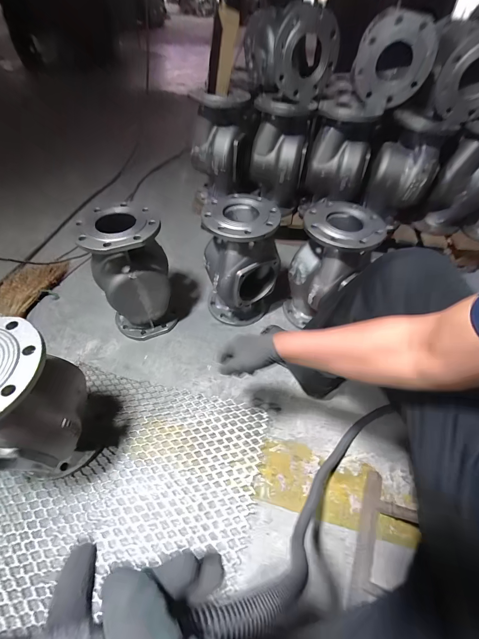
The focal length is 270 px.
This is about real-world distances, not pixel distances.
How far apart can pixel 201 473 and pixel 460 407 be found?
0.549 meters

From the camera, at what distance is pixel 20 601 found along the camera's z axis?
1.695ft

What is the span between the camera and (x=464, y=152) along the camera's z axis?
0.896 meters

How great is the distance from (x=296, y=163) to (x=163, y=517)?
1.211m

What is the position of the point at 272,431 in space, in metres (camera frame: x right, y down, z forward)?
(0.091, 0.303, 0.741)

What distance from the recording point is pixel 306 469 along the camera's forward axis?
688 mm

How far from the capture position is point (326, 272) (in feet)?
2.522

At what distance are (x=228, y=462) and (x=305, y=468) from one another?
195mm

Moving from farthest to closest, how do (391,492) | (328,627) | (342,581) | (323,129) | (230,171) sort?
(230,171), (323,129), (391,492), (342,581), (328,627)

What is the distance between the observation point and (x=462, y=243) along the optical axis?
3.542ft

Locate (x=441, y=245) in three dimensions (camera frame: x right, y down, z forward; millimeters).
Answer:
(848, -309, 1150)

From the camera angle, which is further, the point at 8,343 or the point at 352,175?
the point at 352,175

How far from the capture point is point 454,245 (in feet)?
3.612

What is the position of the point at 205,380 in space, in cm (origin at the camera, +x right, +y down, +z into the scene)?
(-10.3, 18.5, 83.2)

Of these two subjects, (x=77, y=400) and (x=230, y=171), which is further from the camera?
(x=230, y=171)

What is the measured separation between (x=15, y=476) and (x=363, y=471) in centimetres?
84.5

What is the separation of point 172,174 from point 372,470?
1.869 metres

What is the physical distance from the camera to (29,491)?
63.2 centimetres

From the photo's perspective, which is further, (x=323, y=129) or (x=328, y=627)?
(x=323, y=129)

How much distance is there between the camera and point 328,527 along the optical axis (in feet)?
2.005

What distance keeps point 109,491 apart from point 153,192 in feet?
5.338

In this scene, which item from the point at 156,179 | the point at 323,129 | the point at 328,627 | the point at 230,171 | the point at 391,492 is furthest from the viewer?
the point at 156,179

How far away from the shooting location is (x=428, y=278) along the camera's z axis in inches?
16.37
